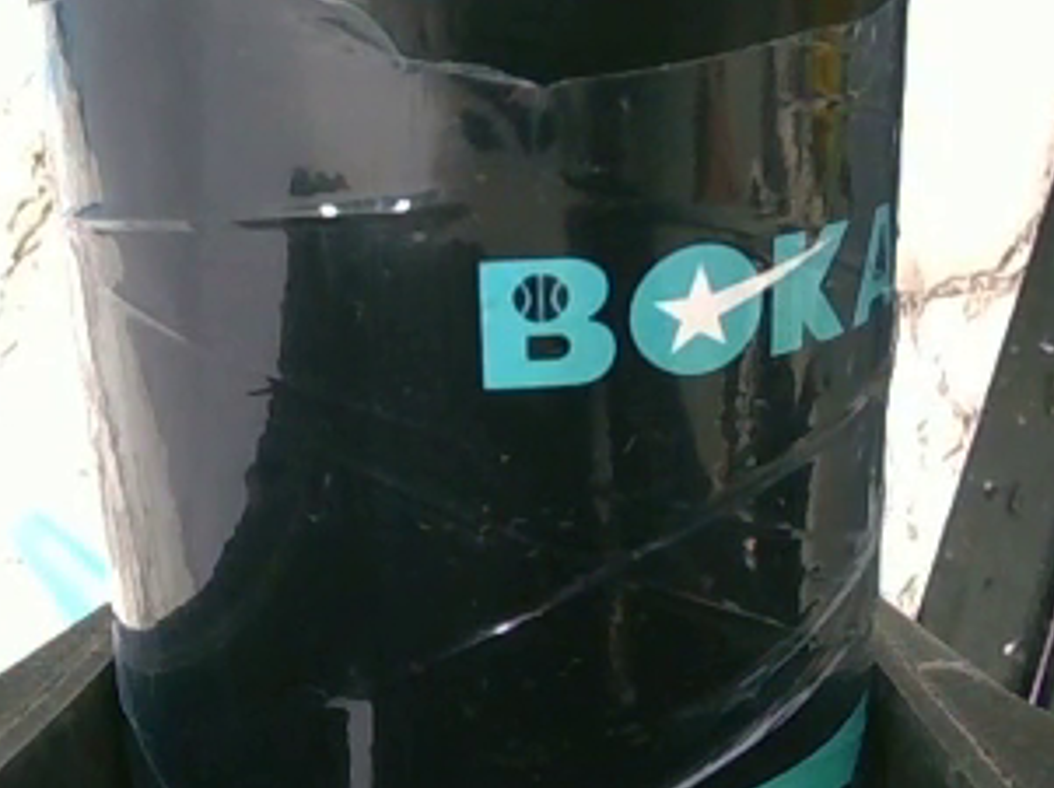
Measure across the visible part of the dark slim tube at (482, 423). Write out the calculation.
True size ≈ 5.4 cm
Edge pixels: (99, 423), (880, 423)
Apparent size = 880 - 99 = 781 px
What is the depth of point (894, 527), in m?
0.345
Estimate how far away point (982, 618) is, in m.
0.340
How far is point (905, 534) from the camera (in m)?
0.344
